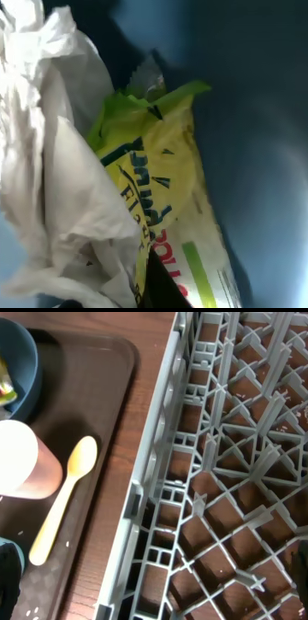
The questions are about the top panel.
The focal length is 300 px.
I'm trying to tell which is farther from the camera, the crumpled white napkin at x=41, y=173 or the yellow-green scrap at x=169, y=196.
yellow-green scrap
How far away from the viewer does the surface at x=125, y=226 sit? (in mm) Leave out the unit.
76
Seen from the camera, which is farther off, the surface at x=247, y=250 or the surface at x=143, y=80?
surface at x=247, y=250
